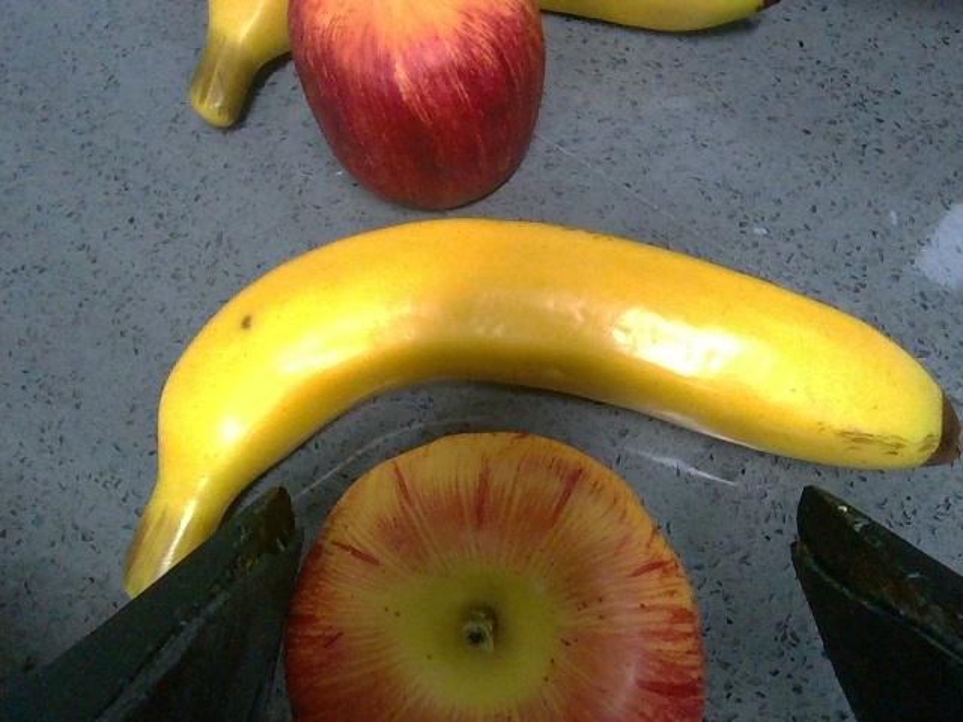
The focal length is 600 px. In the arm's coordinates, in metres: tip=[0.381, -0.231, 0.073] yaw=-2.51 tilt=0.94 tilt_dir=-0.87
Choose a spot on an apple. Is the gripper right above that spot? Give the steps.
Apple: at (489, 578)
Going straight down, the gripper lands at: (534, 496)
Error right in the picture ~ -0.006 m
Error up in the picture ~ -0.014 m
Picture right, in the arm's axes = (cos(yaw), sin(yaw)) = (cos(-2.51), sin(-2.51)) = (-0.807, -0.590)
Picture up, in the arm's axes = (-sin(yaw), cos(yaw)) = (0.590, -0.807)
Move = error right * picture right + error up * picture up = -0.006 * (-0.807, -0.590) + (-0.014) * (0.590, -0.807) = (-0.003, 0.015) m
Target = tip + move = (0.381, -0.231) + (-0.003, 0.015) = (0.378, -0.216) m
Length of the move = sqrt((-0.003)**2 + 0.015**2) = 0.015 m
Lined up (within 0.02 m)? 0.015 < 0.02, so yes
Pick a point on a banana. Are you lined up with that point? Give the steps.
Banana: at (673, 337)
Going straight down, the gripper lands at: (534, 496)
Error right in the picture ~ 0.031 m
Error up in the picture ~ 0.039 m
Picture right, in the arm's axes = (cos(yaw), sin(yaw)) = (cos(-2.51), sin(-2.51)) = (-0.807, -0.590)
Picture up, in the arm's axes = (-sin(yaw), cos(yaw)) = (0.590, -0.807)
Move = error right * picture right + error up * picture up = 0.031 * (-0.807, -0.590) + 0.039 * (0.590, -0.807) = (-0.002, -0.050) m
Target = tip + move = (0.381, -0.231) + (-0.002, -0.050) = (0.379, -0.281) m
Length of the move = sqrt((-0.002)**2 + (-0.050)**2) = 0.050 m
Lined up (within 0.02 m)? 0.050 >= 0.02, so no
